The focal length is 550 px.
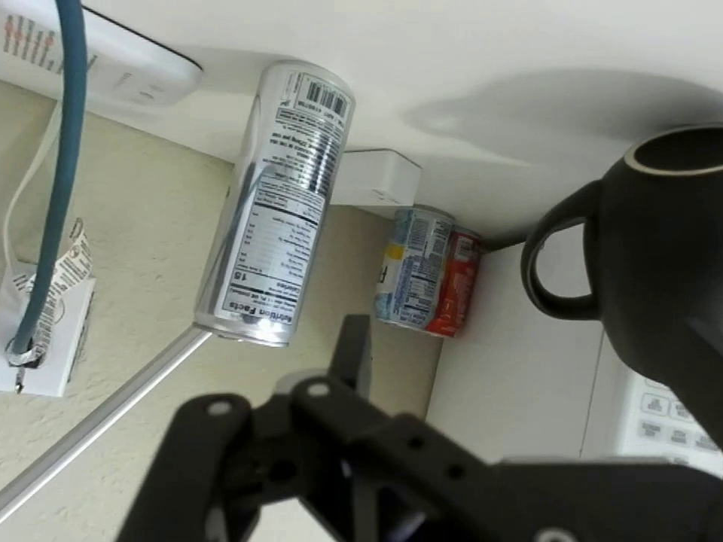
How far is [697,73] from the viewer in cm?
21.3

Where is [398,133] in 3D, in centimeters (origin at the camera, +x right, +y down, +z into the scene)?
(2.5, -9.4, 37.6)

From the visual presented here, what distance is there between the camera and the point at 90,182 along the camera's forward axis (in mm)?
538

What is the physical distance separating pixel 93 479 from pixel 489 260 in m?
0.443

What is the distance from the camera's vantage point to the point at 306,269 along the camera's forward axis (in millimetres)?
309

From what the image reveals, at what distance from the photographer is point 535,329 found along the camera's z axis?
0.456 meters

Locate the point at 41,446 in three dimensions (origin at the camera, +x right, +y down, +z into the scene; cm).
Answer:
(-28.7, 15.9, 52.7)

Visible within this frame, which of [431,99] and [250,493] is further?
[431,99]

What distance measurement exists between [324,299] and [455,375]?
17.0cm

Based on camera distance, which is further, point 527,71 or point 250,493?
point 527,71

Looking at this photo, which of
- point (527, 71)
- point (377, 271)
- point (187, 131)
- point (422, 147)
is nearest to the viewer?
point (527, 71)

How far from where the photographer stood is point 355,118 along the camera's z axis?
36.9 centimetres

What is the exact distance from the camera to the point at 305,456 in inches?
4.57

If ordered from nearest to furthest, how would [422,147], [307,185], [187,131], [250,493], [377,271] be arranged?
[250,493] → [307,185] → [422,147] → [187,131] → [377,271]

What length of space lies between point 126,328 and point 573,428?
418mm

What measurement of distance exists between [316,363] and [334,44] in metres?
0.410

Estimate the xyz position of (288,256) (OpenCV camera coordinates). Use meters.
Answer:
(-0.038, -0.008, 0.298)

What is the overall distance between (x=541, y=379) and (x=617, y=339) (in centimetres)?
17.2

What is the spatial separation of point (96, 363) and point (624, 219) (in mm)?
490

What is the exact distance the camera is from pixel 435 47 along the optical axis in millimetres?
253

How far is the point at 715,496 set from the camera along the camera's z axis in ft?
0.240

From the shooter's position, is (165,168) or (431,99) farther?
(165,168)

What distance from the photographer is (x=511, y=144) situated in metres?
0.338
